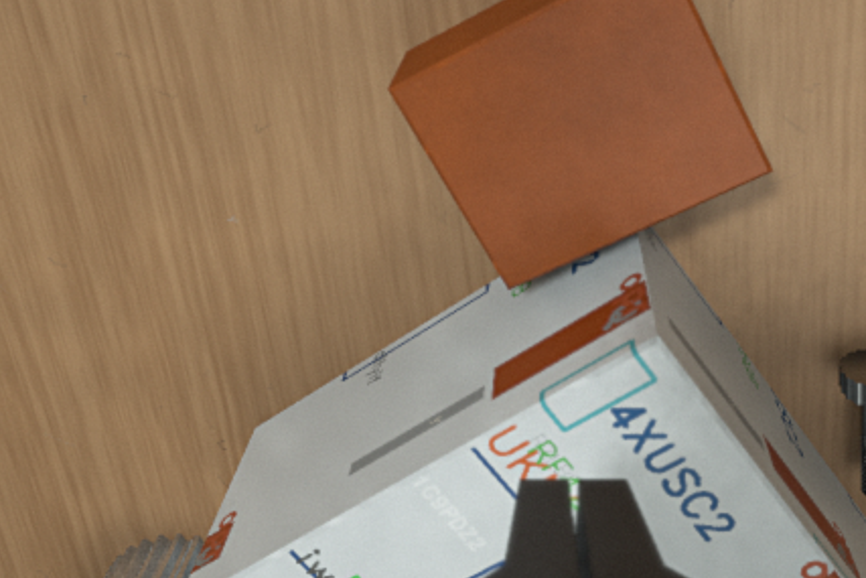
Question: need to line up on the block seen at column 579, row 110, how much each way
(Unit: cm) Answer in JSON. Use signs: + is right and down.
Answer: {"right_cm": 0.6, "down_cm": -2.8}

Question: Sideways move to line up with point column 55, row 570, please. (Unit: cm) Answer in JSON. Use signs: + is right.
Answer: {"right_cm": -12.0}

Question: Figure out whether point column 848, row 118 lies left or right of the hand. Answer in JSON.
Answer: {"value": "right"}

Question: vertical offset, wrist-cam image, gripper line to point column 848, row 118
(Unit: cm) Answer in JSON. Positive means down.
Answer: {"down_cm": -1.9}

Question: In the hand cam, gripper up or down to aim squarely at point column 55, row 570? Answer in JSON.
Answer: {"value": "down"}

